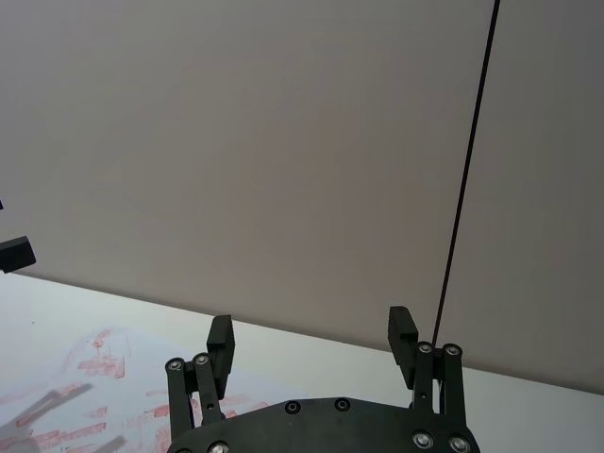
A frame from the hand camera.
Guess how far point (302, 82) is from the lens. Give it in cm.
36.8
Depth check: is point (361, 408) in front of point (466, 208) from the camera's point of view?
Yep
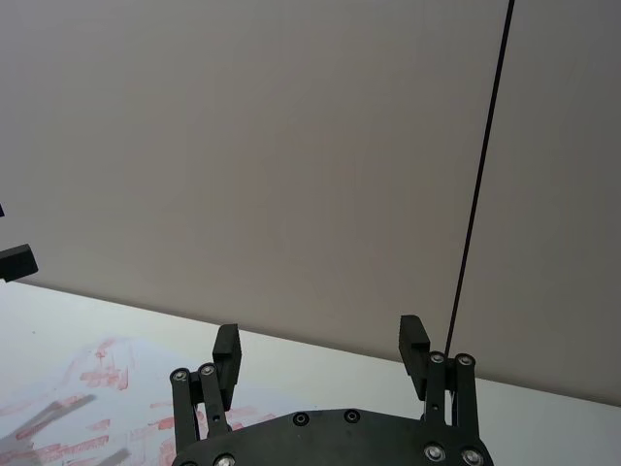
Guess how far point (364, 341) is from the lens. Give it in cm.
45.5
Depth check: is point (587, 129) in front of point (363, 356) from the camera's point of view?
Yep
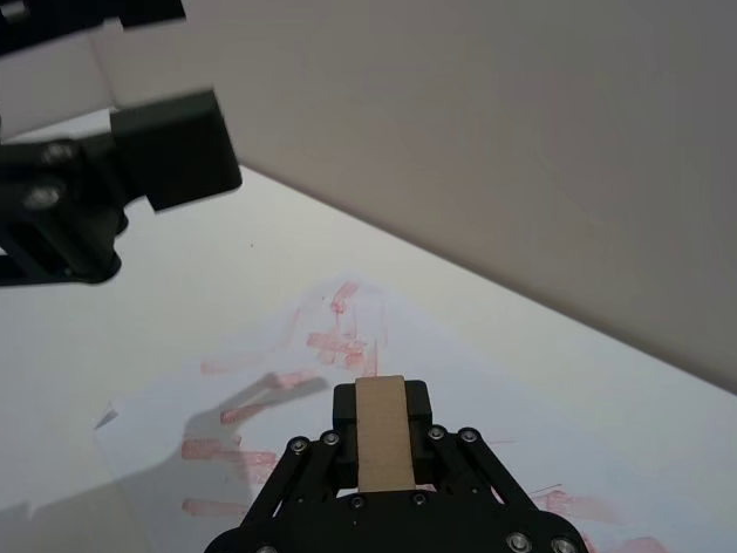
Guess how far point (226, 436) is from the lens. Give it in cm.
27.7
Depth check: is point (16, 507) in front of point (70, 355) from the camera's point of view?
Yep
